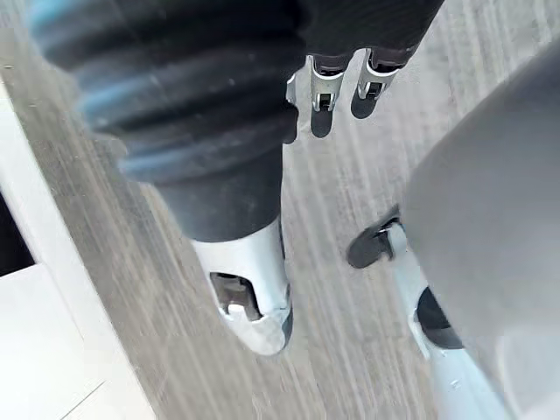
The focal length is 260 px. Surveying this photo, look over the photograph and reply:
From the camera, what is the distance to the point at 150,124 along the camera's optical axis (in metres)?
0.05

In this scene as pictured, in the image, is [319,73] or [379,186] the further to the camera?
[379,186]

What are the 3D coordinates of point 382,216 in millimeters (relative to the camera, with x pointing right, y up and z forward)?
(239, 7, 579)

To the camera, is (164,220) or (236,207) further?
(164,220)

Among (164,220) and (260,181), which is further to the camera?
(164,220)

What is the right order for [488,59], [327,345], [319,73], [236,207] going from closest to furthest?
[236,207]
[319,73]
[488,59]
[327,345]

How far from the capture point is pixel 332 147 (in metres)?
0.58

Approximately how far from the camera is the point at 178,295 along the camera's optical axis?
0.72 meters

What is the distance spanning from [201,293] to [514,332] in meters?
0.71

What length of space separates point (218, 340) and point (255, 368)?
4.97 inches

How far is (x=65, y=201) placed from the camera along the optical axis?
0.75 m

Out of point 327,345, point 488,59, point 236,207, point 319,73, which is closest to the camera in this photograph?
point 236,207

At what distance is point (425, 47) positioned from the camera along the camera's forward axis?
52.0 centimetres

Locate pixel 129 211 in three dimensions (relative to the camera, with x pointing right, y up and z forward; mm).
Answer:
(-390, 23, 706)

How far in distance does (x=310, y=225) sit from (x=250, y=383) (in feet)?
1.55

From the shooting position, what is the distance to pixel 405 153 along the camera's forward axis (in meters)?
0.55

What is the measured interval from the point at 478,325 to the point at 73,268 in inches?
38.65

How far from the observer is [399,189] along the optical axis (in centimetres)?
56.3

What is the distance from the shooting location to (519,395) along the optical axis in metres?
0.07

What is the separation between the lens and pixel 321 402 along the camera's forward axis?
67.8cm

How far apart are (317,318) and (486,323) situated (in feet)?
2.05

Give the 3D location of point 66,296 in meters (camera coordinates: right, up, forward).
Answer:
(-0.648, -0.240, 0.816)

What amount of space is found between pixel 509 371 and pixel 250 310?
6.7cm
